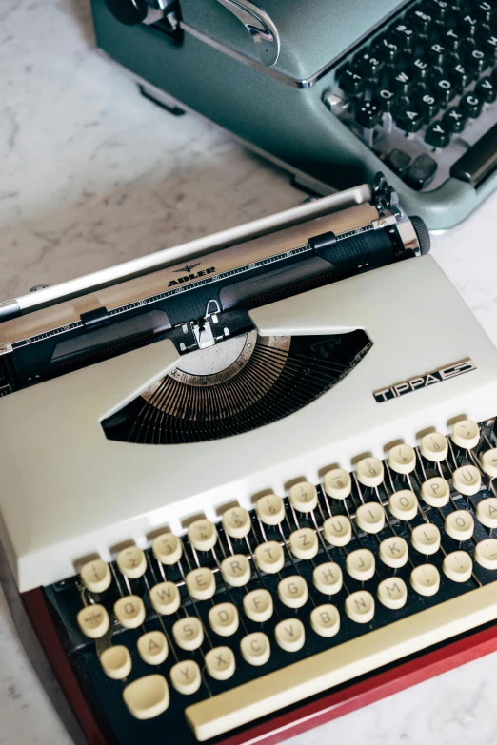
Roughly how far is the point at (348, 441) from the cream keycap seen at (147, 696) in the actual scene? 16.4cm
Can you tell how far the point at (348, 441) is from the camera? 67.7cm
Give me the direct distance from the point at (198, 333) to the point at (315, 484). 10.5cm
what depth is the cream keycap seen at (147, 696) at 63.0cm
How much distance separates the camera from the point at (198, 333)? 71.5cm
Tell me the distance from the camera to the point at (83, 301). 71.2cm
